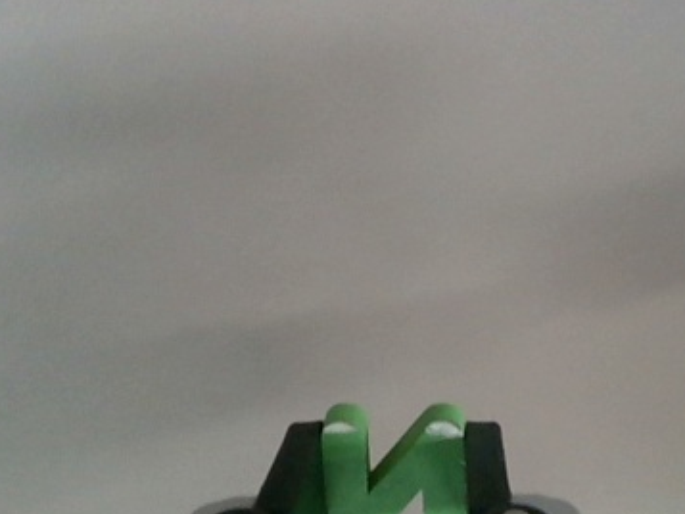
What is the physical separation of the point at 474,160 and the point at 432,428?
0.380 feet

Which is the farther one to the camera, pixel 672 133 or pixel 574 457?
pixel 574 457

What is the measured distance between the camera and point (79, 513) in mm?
312

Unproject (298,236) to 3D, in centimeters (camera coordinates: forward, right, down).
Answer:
(25.9, -1.4, -0.7)

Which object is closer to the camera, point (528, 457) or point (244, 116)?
point (244, 116)

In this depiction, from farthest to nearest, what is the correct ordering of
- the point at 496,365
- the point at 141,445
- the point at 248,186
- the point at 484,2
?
1. the point at 141,445
2. the point at 496,365
3. the point at 248,186
4. the point at 484,2

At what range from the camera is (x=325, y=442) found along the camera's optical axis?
15.6cm

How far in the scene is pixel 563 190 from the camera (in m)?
0.247

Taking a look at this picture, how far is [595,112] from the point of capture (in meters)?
0.235

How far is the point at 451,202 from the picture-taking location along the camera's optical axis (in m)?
0.251

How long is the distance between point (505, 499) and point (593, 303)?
0.511 feet

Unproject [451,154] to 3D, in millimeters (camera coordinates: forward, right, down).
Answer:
(244, 37, -34)

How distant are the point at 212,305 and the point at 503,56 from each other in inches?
5.22

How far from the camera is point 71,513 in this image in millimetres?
313

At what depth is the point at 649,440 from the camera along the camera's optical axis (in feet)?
0.949

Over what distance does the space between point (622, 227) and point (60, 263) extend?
0.638ft

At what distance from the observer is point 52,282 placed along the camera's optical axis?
0.889 feet

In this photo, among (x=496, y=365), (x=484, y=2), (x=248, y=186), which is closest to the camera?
(x=484, y=2)

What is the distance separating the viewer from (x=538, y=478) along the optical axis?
299mm

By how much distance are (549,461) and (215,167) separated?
17.2 cm

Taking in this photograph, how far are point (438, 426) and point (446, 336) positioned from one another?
0.396ft

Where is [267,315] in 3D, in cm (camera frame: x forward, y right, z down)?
(27.2, -2.6, 2.0)

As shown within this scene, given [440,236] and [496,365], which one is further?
[496,365]
